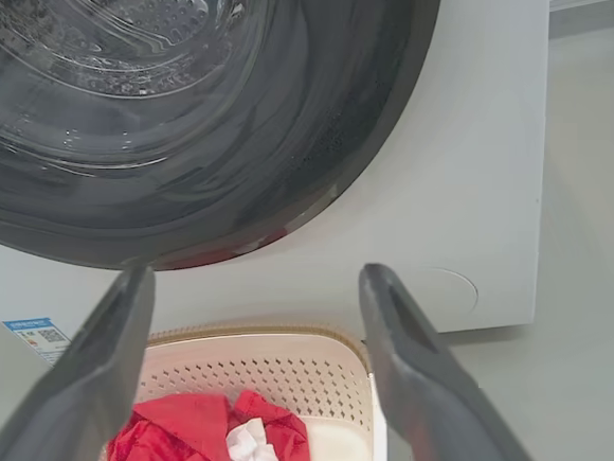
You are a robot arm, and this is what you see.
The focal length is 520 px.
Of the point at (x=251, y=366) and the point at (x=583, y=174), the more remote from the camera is the point at (x=583, y=174).
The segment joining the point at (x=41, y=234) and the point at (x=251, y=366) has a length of 9 inches.
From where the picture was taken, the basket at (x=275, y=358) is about 20 inches away.
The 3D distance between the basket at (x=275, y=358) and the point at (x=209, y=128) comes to 9 inches.
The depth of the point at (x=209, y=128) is 16 inches.
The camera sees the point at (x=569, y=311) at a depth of 23 inches.
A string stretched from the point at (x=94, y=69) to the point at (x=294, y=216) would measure 8 inches.
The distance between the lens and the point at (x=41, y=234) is 18 inches.
